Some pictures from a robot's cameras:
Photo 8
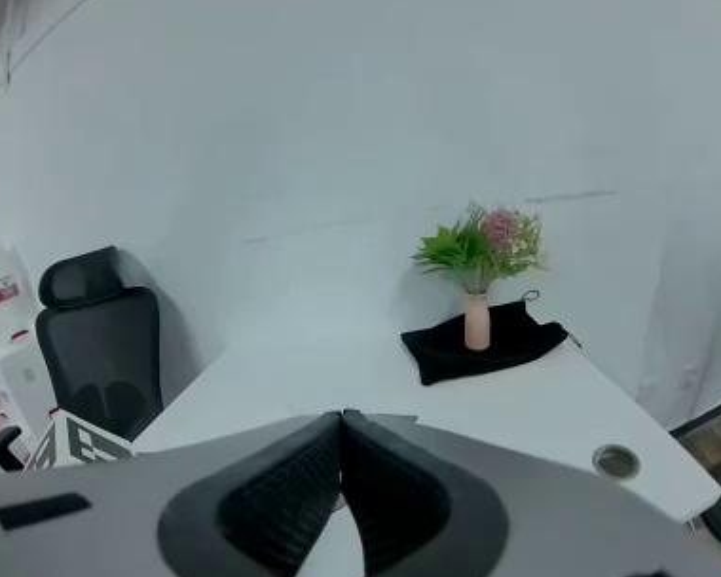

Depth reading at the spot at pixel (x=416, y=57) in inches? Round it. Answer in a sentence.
The depth at the spot at pixel (x=416, y=57) is 22 inches.

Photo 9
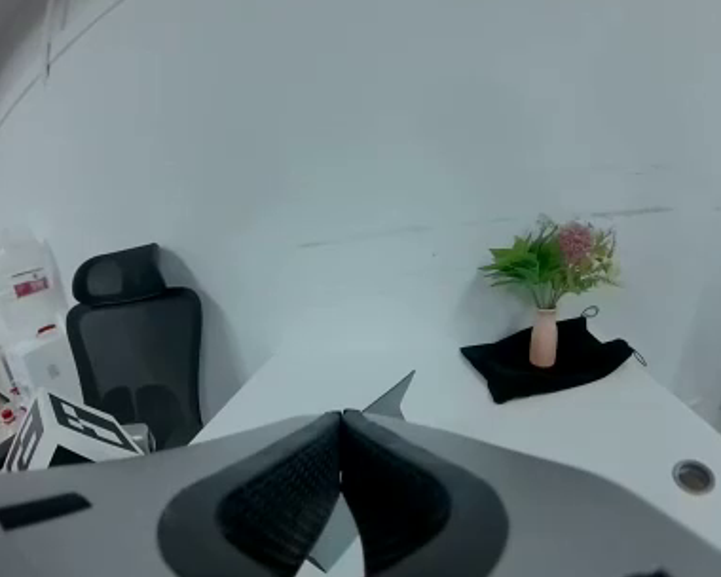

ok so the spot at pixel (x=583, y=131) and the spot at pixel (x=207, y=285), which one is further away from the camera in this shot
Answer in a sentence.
Of the spot at pixel (x=583, y=131) and the spot at pixel (x=207, y=285), the more remote from the camera is the spot at pixel (x=207, y=285).

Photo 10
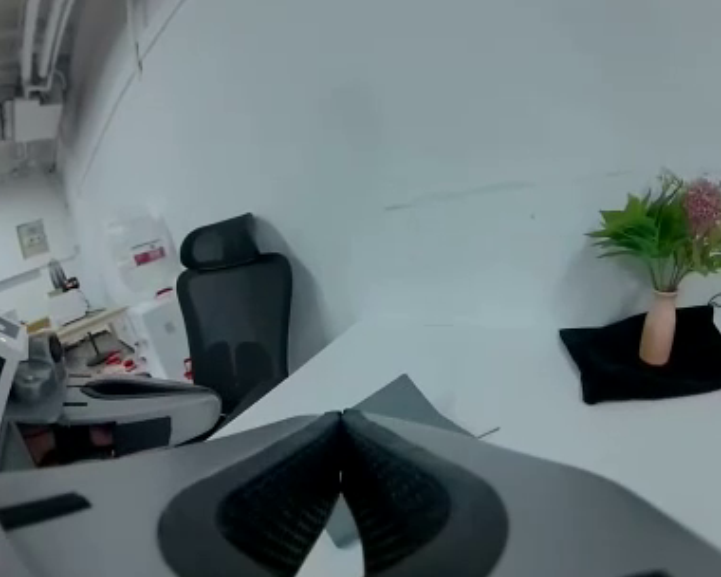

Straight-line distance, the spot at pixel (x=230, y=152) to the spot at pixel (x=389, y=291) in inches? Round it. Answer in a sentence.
As the crow flies, the spot at pixel (x=230, y=152) to the spot at pixel (x=389, y=291) is 28 inches.

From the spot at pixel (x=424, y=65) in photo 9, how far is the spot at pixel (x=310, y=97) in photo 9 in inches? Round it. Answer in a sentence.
Going straight from the spot at pixel (x=424, y=65) in photo 9 to the spot at pixel (x=310, y=97) in photo 9 covers 11 inches.

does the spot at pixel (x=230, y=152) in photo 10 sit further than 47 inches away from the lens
Nope

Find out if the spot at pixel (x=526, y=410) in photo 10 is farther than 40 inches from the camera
Nope

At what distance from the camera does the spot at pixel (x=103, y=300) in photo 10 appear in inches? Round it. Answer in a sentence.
The spot at pixel (x=103, y=300) in photo 10 is at a depth of 113 inches.

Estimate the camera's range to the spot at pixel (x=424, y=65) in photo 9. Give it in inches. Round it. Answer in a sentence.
The camera is separated from the spot at pixel (x=424, y=65) in photo 9 by 21 inches.

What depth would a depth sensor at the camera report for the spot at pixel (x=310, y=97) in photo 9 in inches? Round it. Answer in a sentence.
The picture puts the spot at pixel (x=310, y=97) in photo 9 at a depth of 24 inches.

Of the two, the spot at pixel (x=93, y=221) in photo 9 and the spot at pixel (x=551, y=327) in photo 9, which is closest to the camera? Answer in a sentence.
In the comparison between the spot at pixel (x=93, y=221) in photo 9 and the spot at pixel (x=551, y=327) in photo 9, the closer to the camera is the spot at pixel (x=551, y=327) in photo 9.

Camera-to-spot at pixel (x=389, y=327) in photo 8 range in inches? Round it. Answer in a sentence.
The spot at pixel (x=389, y=327) in photo 8 is at a depth of 29 inches.

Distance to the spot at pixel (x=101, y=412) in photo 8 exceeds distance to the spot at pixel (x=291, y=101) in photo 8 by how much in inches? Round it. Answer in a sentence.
Relative to the spot at pixel (x=291, y=101) in photo 8, the spot at pixel (x=101, y=412) in photo 8 is further back by 4 inches.

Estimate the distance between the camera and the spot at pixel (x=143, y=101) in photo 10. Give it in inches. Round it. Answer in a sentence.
From the lens, the spot at pixel (x=143, y=101) in photo 10 is about 42 inches away.

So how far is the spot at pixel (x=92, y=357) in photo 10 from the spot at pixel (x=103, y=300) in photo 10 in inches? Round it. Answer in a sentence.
Measured in 3D, the distance from the spot at pixel (x=92, y=357) in photo 10 to the spot at pixel (x=103, y=300) in photo 10 is 29 inches.

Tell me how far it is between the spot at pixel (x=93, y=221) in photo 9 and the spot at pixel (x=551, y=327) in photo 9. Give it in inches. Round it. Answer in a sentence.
From the spot at pixel (x=93, y=221) in photo 9 to the spot at pixel (x=551, y=327) in photo 9 it is 56 inches.

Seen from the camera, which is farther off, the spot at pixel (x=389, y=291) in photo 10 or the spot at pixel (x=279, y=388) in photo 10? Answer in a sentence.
Between the spot at pixel (x=389, y=291) in photo 10 and the spot at pixel (x=279, y=388) in photo 10, the object deeper in the scene is the spot at pixel (x=389, y=291) in photo 10.

